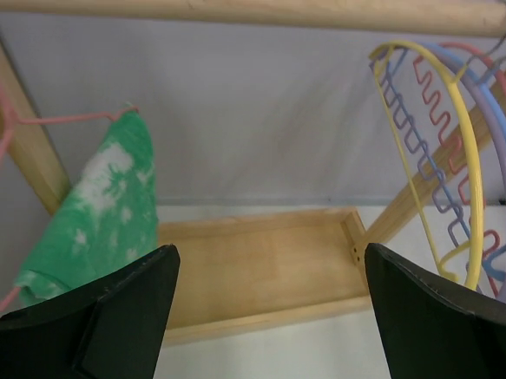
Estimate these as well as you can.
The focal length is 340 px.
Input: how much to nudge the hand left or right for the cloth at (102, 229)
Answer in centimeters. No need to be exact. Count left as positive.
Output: +19
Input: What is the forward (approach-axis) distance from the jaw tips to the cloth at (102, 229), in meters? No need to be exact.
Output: 0.14
